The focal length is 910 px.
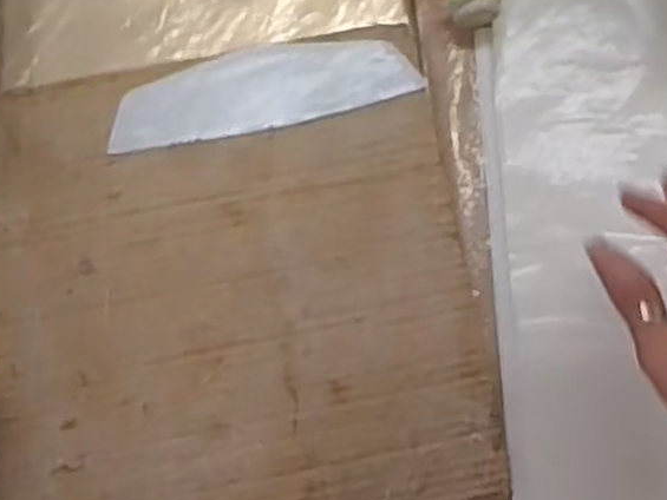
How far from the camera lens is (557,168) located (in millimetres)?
523

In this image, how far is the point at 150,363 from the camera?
506 millimetres

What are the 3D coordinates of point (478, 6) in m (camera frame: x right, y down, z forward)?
(0.084, -0.140, 0.521)

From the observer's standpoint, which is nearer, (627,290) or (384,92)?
(627,290)

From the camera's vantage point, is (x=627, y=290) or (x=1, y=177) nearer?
(x=627, y=290)

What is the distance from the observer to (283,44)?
54.4cm

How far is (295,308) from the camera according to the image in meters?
0.51

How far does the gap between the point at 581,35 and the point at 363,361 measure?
0.774ft

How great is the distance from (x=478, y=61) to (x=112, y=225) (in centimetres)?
23.7

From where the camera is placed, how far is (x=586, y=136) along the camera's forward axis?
530 mm

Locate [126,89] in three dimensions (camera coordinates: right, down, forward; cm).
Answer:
(-12.1, -9.5, 53.6)

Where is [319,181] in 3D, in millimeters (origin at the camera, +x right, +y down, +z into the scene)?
(-8, -40, 524)

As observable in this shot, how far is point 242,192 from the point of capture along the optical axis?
524mm

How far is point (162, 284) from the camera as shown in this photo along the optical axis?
0.52 meters

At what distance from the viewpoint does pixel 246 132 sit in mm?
528

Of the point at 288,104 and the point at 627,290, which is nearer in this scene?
the point at 627,290

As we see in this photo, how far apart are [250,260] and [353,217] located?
64mm

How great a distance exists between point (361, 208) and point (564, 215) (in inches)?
4.57

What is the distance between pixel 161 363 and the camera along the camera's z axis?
506 mm

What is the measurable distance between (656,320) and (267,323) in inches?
8.40

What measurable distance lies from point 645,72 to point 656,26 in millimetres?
28
